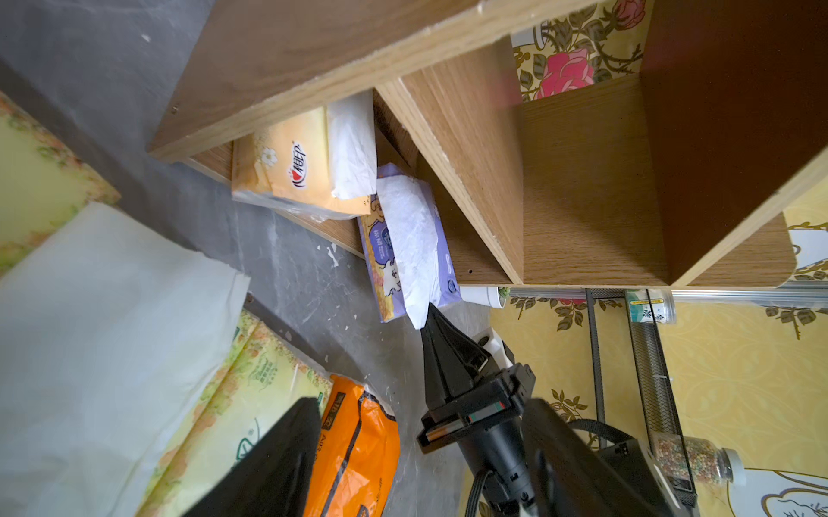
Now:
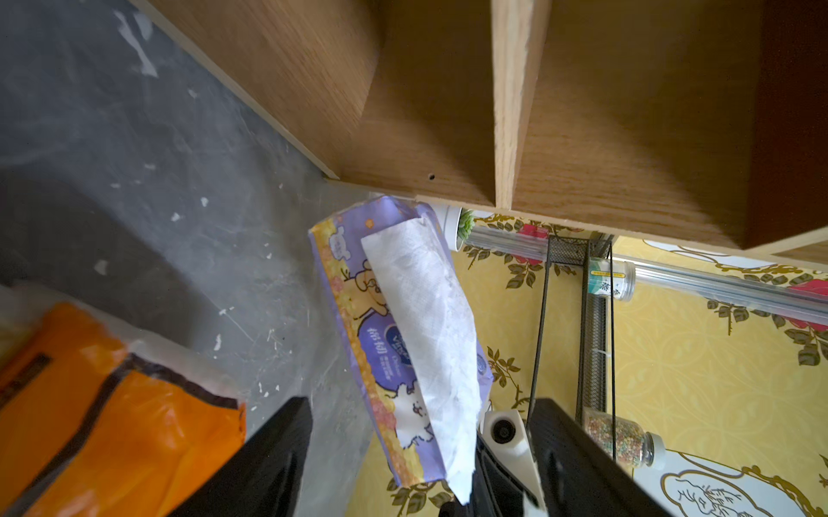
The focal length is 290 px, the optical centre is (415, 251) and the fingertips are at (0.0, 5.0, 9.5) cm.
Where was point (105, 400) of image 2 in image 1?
[359, 411]
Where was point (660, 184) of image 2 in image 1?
[611, 252]
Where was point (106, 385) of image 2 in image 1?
[358, 405]
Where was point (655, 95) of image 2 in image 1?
[596, 198]
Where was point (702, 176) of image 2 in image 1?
[635, 244]
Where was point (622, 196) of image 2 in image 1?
[589, 264]
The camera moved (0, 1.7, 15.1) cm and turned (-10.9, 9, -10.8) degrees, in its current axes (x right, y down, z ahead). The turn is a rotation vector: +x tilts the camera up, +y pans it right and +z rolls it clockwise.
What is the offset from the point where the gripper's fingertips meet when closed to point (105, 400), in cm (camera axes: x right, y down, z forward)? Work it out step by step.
Same point in image 1: (359, 411)
Lens distortion: small
Without the rotation = (359, 411) rotated by (10.9, -9, 10.8) degrees = (293, 335)
Parallax in x = 293 - 105 = 188 px
Pixels from centre = 293 - 415 = -122 px
Depth = (focal length · move right - pixels from centre · move ahead) / parallax = (290 · 0 - (-122) · 15.1) / 188 = (0 - (-1842.2)) / 188 = 1842.2 / 188 = 9.8 cm
Right of the camera ≈ -10.5 cm
Down from the camera ≈ 4.7 cm
From the fingertips = (right, down, depth) - fingertips = (-10.5, 4.7, 9.8) - (0.0, 5.0, 9.5) = (-10.5, -0.3, 0.3) cm
Would closing now pinch that exact spot? no
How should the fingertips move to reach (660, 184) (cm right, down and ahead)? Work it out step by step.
Same point in image 1: (611, 252)
Lens distortion: small
Without the rotation = (611, 252) rotated by (10.9, -9, 10.8) degrees = (553, 229)
Parallax in x = 553 - 660 = -107 px
Pixels from centre = 553 - 415 = 138 px
Depth = (focal length · move right - pixels from centre · move ahead) / parallax = (290 · 0 - 138 · 15.1) / (-107) = (0 - 2083.8) / (-107) = -2083.8 / (-107) = 19.5 cm
Right of the camera ≈ 16.5 cm
Down from the camera ≈ -4.2 cm
From the fingertips = (right, down, depth) - fingertips = (16.5, -4.2, 19.5) - (0.0, 5.0, 9.5) = (16.5, -9.2, 10.0) cm
Would closing now pinch that exact spot? no
